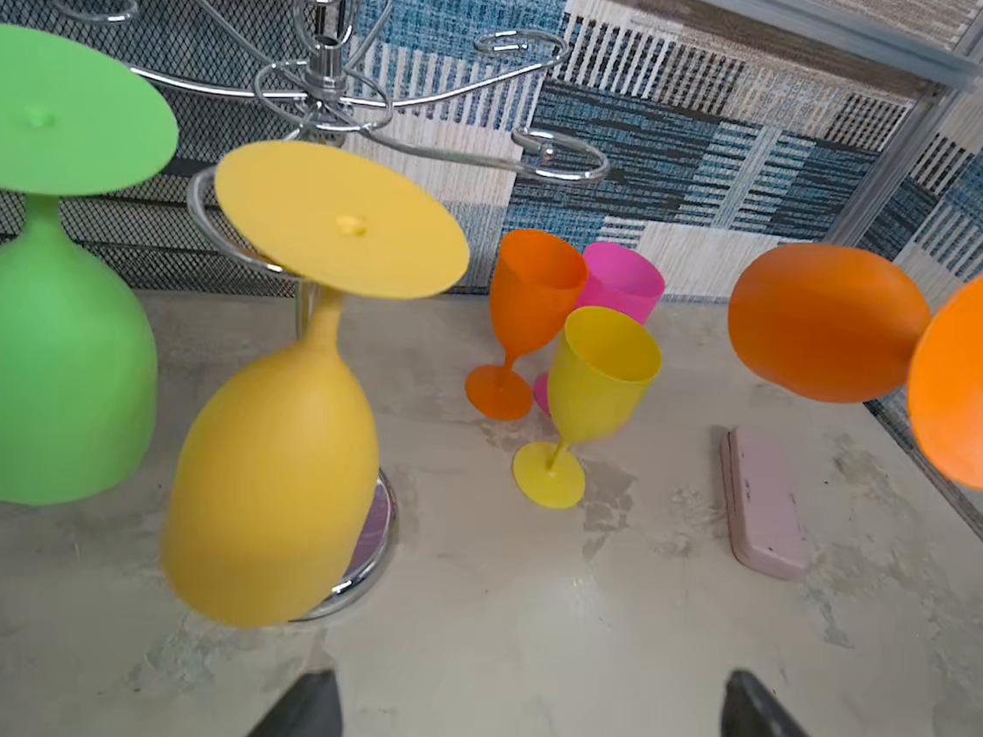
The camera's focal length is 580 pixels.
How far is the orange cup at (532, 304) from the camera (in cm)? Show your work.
Physical size: about 18.4 cm
Edge pixels: (504, 419), (550, 234)
Apparent size = sqrt((550 - 504)^2 + (419 - 234)^2) = 191 px
Depth = focal length * physical size / apparent size = 580 * 18.4 / 191 = 55.9 cm
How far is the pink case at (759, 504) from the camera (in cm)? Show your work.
Physical size: about 15.9 cm
Edge pixels: (739, 428), (779, 578)
Apparent size = sqrt((779 - 739)^2 + (578 - 428)^2) = 155 px
Depth = focal length * physical size / apparent size = 580 * 15.9 / 155 = 59.5 cm
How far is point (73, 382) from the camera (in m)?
0.23
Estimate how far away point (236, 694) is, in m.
0.37
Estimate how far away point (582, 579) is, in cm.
50.6
